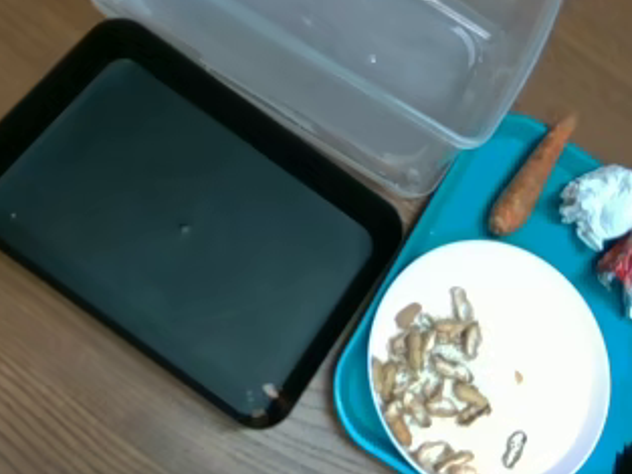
How far away does the point at column 350, row 75 sit from the point where this was shot?
A: 8.3 inches
B: 16.7 inches
Answer:
B
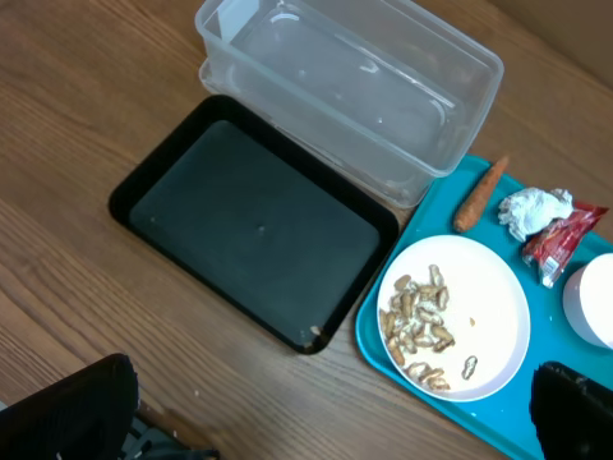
How far away does the point at column 7, row 208 sit from the point where this was shot?
A: 29.3 inches
B: 17.8 inches
C: 6.6 inches
D: 10.8 inches
Answer:
B
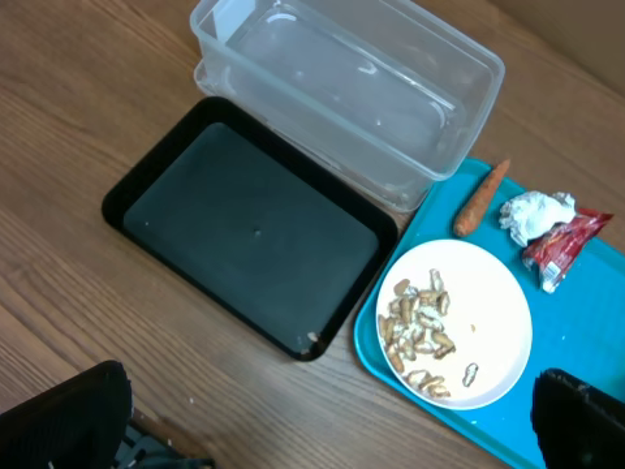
How far away does the point at column 513, row 156 sit from the point where this was shot?
A: 22.2 inches
B: 12.1 inches
C: 6.6 inches
D: 40.9 inches
Answer:
A
